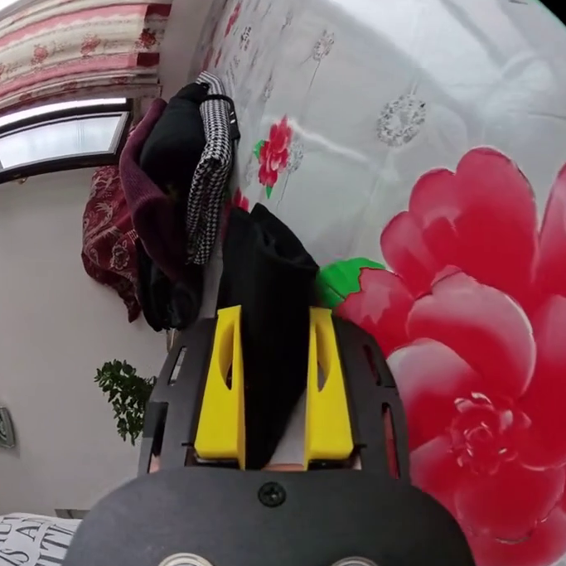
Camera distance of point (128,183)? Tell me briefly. From where the picture was taken, point (128,183) is about 14.2 inches away.
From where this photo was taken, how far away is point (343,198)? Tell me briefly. From where the picture was taken, point (343,198) is about 6.6 inches away.
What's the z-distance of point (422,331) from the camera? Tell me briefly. The distance between the lens and point (422,331) is 4.3 inches.
